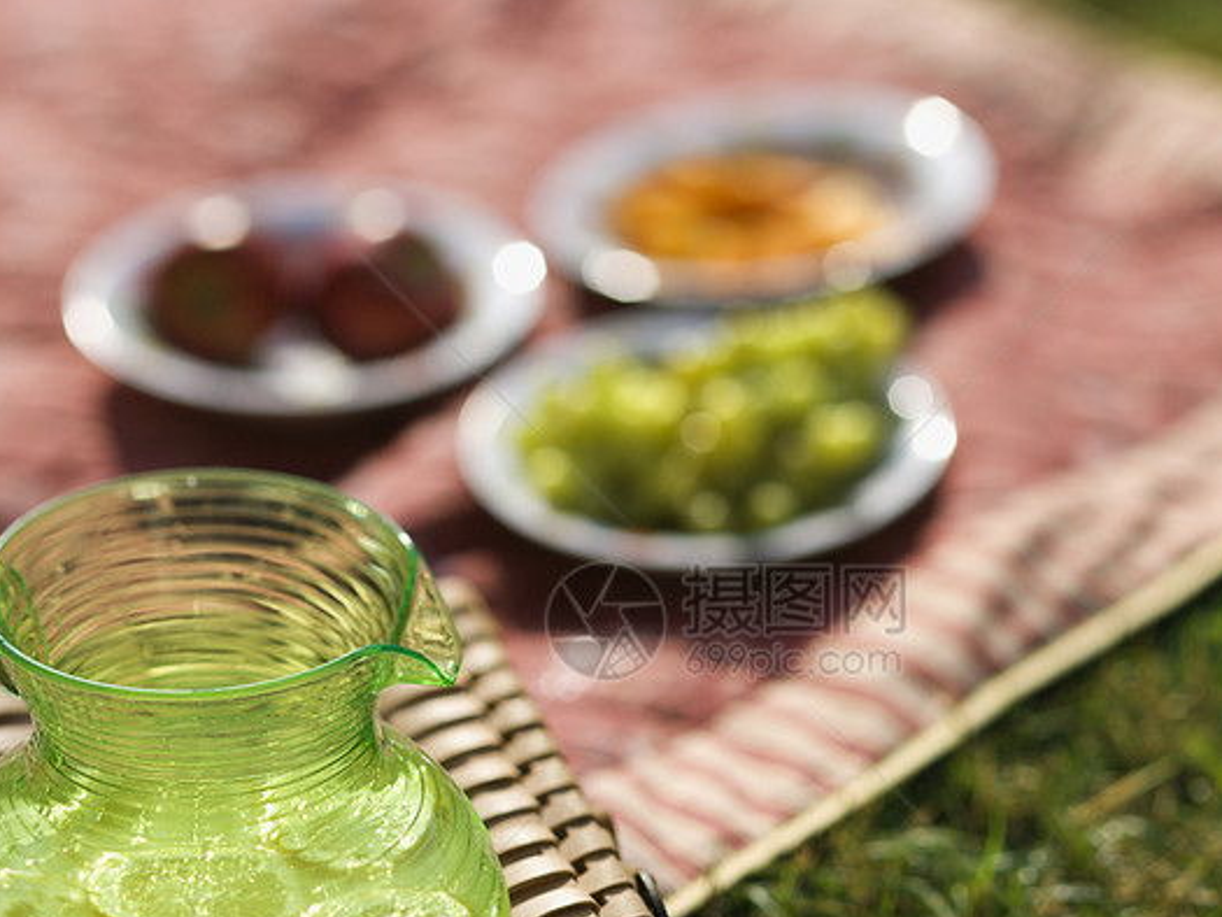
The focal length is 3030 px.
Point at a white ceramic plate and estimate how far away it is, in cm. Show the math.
Pixel: (683, 550)
Opposite edges: (459, 438), (934, 480)
Span in pixels = sqrt((934 - 459)^2 + (480 - 438)^2) = 477 px
True span ≈ 21.2 cm
Distance from the camera = focal length * true span / span in pixels = 3030 * 21.2 / 477 = 134.7 cm
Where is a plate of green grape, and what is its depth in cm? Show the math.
Pixel: (711, 434)
Opposite edges: (459, 457), (948, 410)
Span in pixels = sqrt((948 - 459)^2 + (457 - 410)^2) = 491 px
True span ≈ 21.7 cm
Distance from the camera = focal length * true span / span in pixels = 3030 * 21.7 / 491 = 133.9 cm
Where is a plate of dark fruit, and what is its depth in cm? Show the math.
Pixel: (303, 294)
Opposite edges: (61, 308), (545, 285)
Span in pixels = sqrt((545 - 61)^2 + (308 - 285)^2) = 485 px
True span ≈ 23.4 cm
Distance from the camera = focal length * true span / span in pixels = 3030 * 23.4 / 485 = 146.2 cm
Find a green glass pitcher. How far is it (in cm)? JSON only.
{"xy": [185, 855], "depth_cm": 82.7}
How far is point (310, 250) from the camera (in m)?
1.50
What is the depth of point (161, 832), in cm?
83.3
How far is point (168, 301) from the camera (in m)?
1.45
